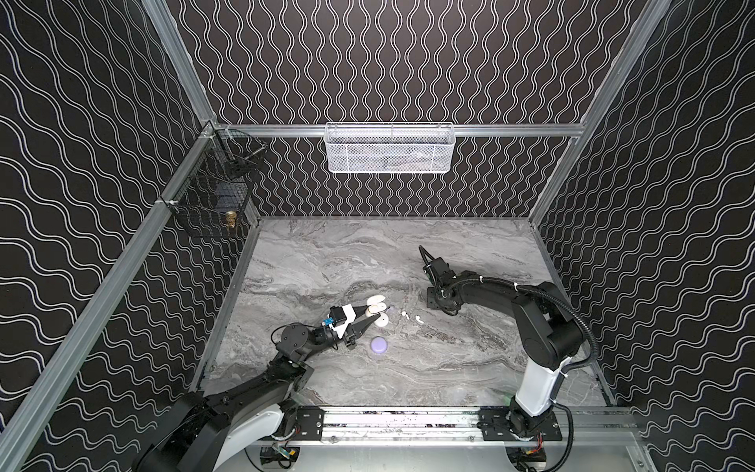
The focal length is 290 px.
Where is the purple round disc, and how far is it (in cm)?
(378, 344), 88.5 cm
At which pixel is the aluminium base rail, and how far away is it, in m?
(405, 422), 0.772 m
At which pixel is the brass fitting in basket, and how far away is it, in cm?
(230, 215), 82.6 cm
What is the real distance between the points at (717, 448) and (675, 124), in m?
0.673
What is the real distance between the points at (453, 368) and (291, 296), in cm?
56.8
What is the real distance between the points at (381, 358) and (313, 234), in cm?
55.9
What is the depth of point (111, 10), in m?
0.595
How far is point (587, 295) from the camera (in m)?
0.935
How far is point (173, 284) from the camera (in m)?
0.783
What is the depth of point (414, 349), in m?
0.888
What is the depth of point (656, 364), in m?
0.708
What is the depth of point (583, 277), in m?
0.968
